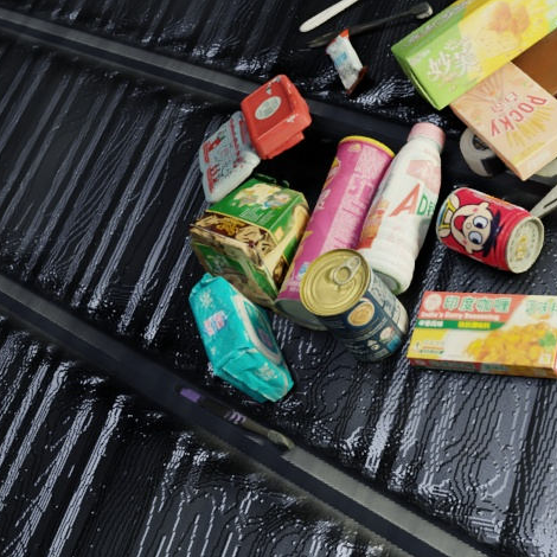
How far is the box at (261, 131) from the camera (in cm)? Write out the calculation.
Opposite edges: (201, 180), (307, 103)
Real size across the line of sight ≈ 15.8 cm
Size in pixels = √((307 - 201)² + (180 - 103)²) = 131 px
Focal length ≈ 1090 px
Depth = focal length × real size / size in pixels = 1090 × 15.8 / 131 = 131.5 cm
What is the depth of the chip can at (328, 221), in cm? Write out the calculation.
Opposite edges: (370, 138), (298, 324)
Real size across the line of sight ≈ 22.0 cm
Size in pixels = √((370 - 298)² + (324 - 138)²) = 199 px
Depth = focal length × real size / size in pixels = 1090 × 22.0 / 199 = 120.5 cm
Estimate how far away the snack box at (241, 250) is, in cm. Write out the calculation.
Opposite edges: (289, 187), (245, 297)
Real size across the line of sight ≈ 13.3 cm
Size in pixels = √((289 - 245)² + (297 - 187)²) = 118 px
Depth = focal length × real size / size in pixels = 1090 × 13.3 / 118 = 122.9 cm
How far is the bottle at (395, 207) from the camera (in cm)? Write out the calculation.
Opposite edges: (433, 124), (382, 280)
Real size across the line of sight ≈ 17.9 cm
Size in pixels = √((433 - 382)² + (280 - 124)²) = 164 px
Depth = focal length × real size / size in pixels = 1090 × 17.9 / 164 = 119.0 cm
